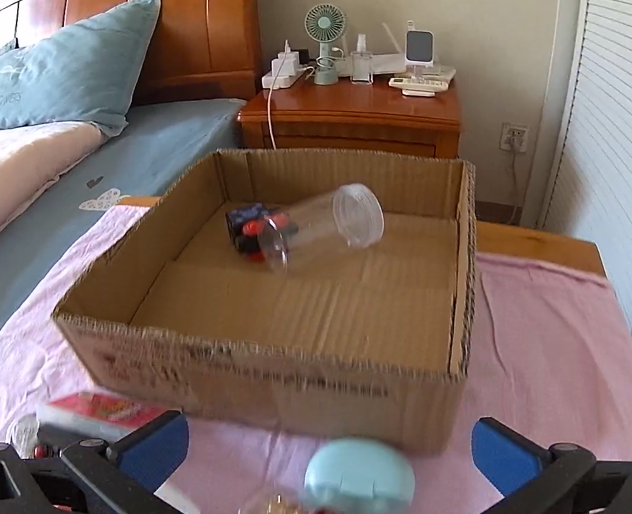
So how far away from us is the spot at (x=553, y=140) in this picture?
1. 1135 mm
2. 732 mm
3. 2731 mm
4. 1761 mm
1
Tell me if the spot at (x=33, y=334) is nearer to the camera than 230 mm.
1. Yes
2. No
2
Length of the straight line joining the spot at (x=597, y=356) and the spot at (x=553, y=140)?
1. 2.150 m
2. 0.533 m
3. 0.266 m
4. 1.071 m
4
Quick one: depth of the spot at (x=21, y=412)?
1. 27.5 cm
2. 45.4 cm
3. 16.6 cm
1
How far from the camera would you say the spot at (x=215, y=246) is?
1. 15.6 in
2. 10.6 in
1
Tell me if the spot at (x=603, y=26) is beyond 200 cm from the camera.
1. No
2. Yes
1
